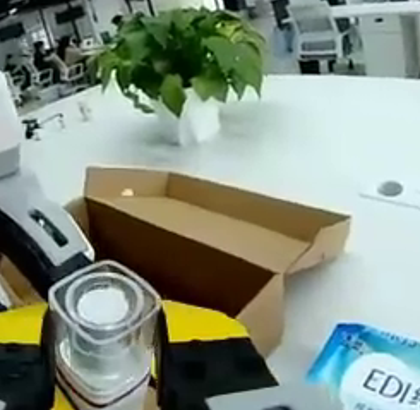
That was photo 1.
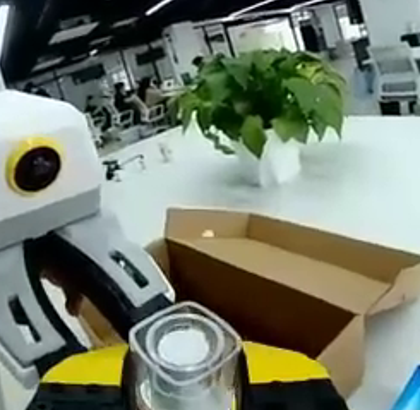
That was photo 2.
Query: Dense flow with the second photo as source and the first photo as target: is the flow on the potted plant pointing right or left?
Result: left
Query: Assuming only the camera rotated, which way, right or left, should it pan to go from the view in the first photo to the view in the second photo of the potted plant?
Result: left
